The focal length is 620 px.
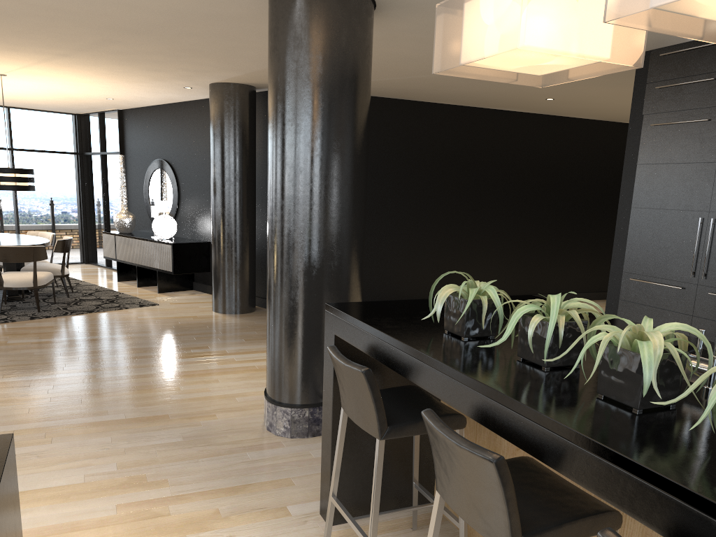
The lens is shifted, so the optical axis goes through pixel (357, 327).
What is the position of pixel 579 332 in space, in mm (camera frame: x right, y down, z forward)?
(682, 15, 1901)

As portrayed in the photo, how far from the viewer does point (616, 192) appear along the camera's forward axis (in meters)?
9.62

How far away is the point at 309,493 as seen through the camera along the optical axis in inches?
129

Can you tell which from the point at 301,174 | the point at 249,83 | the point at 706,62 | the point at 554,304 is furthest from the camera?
the point at 249,83

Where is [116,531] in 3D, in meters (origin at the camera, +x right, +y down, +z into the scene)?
(-1.12, 0.94, 2.86)

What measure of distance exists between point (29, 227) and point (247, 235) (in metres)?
5.73

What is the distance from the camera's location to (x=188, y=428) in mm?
4089

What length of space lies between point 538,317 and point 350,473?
141 centimetres

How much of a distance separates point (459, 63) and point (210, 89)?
18.9 feet

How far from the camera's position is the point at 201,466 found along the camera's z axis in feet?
11.6

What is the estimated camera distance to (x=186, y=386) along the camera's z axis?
4929 millimetres

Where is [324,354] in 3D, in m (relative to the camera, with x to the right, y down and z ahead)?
(-0.16, 0.12, 2.89)

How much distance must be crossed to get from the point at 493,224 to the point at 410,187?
1457 mm

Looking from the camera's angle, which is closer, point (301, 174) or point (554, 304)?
point (554, 304)

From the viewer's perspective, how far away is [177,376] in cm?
517

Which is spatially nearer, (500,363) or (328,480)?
(500,363)

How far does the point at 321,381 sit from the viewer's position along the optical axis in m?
3.97

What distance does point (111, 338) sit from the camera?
20.8 feet

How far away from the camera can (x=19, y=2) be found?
13.7 feet

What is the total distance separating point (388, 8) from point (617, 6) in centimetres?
273

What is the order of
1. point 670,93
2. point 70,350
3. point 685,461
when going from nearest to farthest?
point 685,461 < point 670,93 < point 70,350

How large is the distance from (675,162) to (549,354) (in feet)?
11.7
